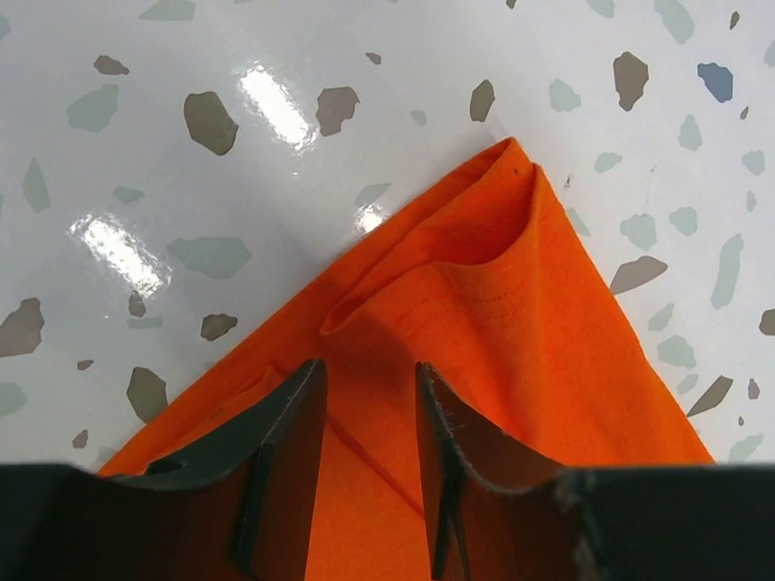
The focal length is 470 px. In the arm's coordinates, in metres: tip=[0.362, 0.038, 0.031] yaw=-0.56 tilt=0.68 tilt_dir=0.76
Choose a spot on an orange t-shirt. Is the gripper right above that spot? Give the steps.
Orange t-shirt: pixel (477, 283)
Spot straight below the gripper: (362, 357)
Offset right in the image ≈ 0.037 m
Offset up in the image ≈ 0.026 m
Image right, in the arm's axes = (cos(yaw), sin(yaw)) = (cos(-0.56), sin(-0.56)) = (0.847, -0.531)
Image up, in the arm's axes = (-sin(yaw), cos(yaw)) = (0.531, 0.847)
Move = offset right * image right + offset up * image up = 0.037 * (0.847, -0.531) + 0.026 * (0.531, 0.847) = (0.045, 0.002) m
Goal = tip + move = (0.362, 0.038) + (0.045, 0.002) = (0.407, 0.040) m
Distance to move = sqrt(0.045^2 + 0.002^2) = 0.045 m
Lined up (within 0.02 m)? 0.045 >= 0.02, so no
